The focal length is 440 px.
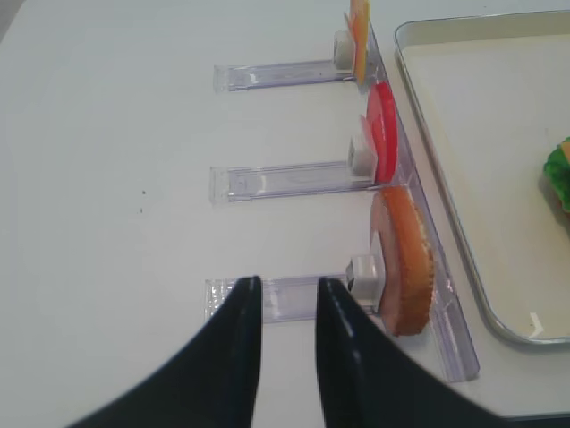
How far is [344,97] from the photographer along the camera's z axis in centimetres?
46.8

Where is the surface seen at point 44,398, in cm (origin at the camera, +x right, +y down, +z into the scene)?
(-17.4, 13.4, 32.7)

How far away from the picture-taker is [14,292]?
1.236 ft

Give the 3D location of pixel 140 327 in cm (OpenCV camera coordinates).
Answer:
(-11.3, 8.8, 34.7)

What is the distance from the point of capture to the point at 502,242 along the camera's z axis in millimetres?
348

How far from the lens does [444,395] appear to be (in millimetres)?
68

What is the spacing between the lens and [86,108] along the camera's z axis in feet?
1.627

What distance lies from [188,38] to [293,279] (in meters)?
0.365

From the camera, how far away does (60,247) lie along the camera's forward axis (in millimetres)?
396

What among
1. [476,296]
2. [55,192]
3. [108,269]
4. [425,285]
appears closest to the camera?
[425,285]

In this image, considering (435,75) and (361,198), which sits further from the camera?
(435,75)

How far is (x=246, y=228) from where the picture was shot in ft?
1.267

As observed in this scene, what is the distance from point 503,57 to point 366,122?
0.197 m

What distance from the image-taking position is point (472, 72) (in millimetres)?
460

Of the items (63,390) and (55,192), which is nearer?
(63,390)

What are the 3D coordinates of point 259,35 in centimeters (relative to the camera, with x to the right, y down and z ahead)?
(-3.3, -22.5, 54.5)

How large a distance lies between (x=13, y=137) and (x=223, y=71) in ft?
0.787

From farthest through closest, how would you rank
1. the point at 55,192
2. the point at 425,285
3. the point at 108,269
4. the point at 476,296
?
1. the point at 55,192
2. the point at 108,269
3. the point at 476,296
4. the point at 425,285

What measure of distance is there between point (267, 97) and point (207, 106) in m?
0.067

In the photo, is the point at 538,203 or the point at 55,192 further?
the point at 55,192

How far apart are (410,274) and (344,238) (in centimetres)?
12.0

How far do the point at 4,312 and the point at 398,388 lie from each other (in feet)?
1.284

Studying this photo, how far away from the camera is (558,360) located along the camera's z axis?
298mm
